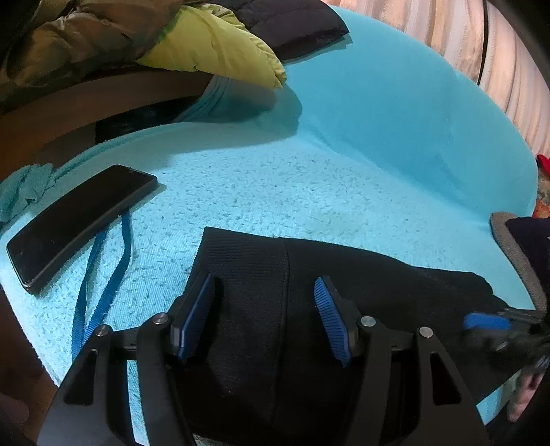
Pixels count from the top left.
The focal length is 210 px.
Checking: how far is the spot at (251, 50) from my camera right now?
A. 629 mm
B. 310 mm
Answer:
B
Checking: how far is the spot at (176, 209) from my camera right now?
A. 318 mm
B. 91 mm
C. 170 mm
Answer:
C
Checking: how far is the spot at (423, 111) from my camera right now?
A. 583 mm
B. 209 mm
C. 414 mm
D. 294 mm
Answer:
C
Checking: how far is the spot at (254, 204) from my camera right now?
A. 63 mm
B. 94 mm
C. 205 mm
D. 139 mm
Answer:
C
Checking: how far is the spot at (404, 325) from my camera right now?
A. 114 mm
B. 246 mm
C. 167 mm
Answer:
A
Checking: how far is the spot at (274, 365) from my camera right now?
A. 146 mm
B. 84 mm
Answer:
B
